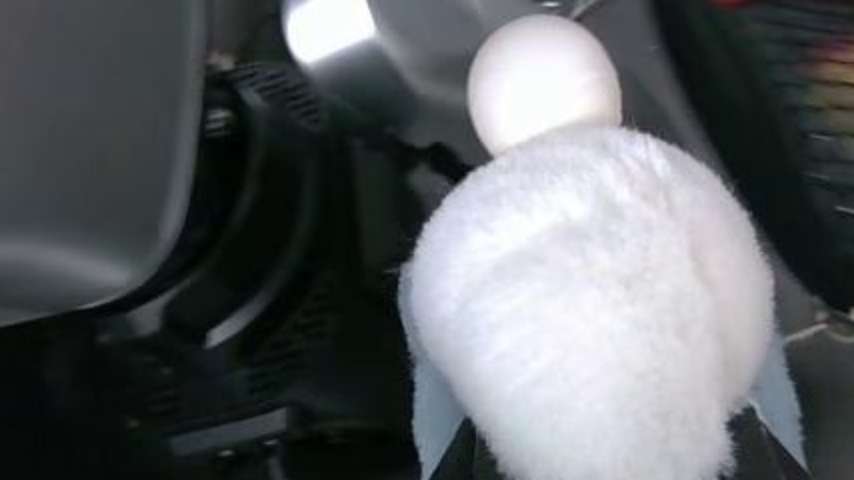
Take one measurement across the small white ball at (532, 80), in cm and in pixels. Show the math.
True span ≈ 1.8 cm
Edge pixels: (467, 98), (610, 60)
Span in the image = √((610 - 467)² + (98 - 60)²) = 148 px
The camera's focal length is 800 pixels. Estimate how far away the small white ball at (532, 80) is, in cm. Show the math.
Depth = focal length · true span / span in the image = 800 · 1.8 / 148 = 9.7 cm
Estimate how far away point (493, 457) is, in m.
0.072
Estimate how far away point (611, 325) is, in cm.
6.9
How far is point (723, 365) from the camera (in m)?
0.073
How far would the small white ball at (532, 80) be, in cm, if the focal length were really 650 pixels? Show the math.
Depth = focal length · true span / span in the image = 650 · 1.8 / 148 = 7.9 cm
